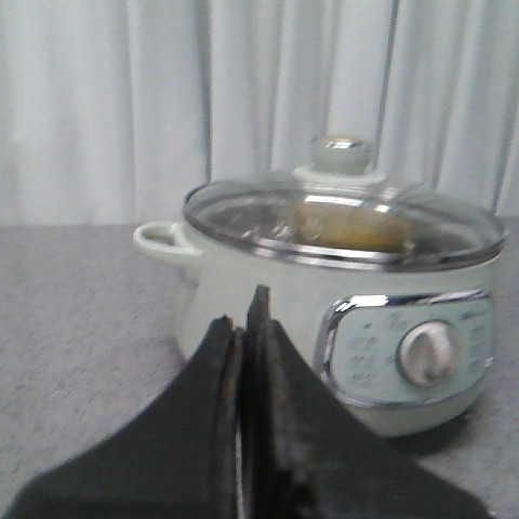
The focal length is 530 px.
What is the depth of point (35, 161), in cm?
75.8
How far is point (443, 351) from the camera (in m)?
0.31
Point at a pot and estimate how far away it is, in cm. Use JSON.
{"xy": [376, 269], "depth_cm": 30.5}
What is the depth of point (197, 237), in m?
0.36
